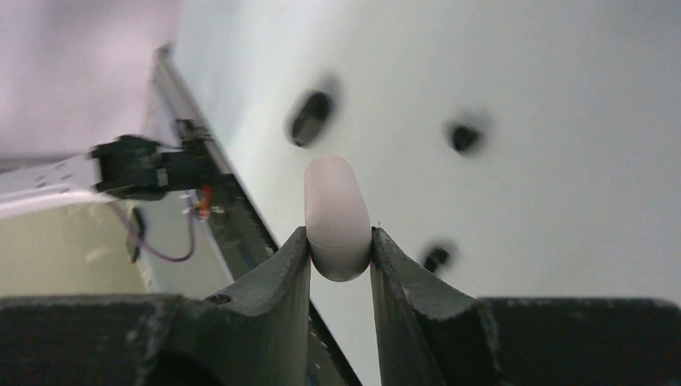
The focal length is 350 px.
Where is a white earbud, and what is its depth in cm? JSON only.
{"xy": [336, 213], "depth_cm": 12.5}
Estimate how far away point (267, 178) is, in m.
0.46
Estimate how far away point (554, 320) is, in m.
0.03
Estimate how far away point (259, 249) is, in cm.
48.0
